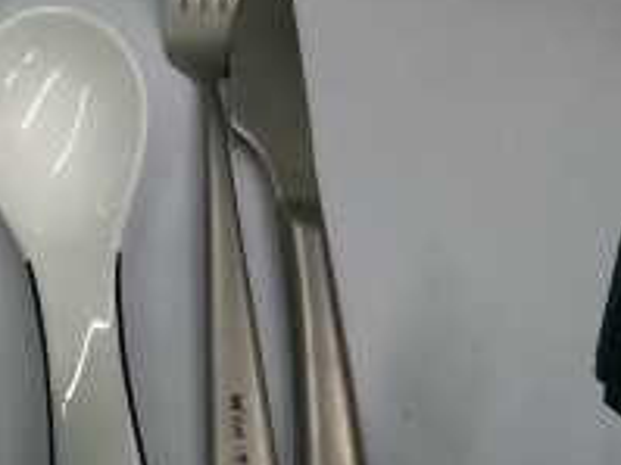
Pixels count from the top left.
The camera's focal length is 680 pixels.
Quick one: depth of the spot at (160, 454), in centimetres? approximately 12.2 cm
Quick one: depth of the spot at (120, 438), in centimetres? approximately 11.0 cm
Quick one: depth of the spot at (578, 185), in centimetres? approximately 18.5 cm
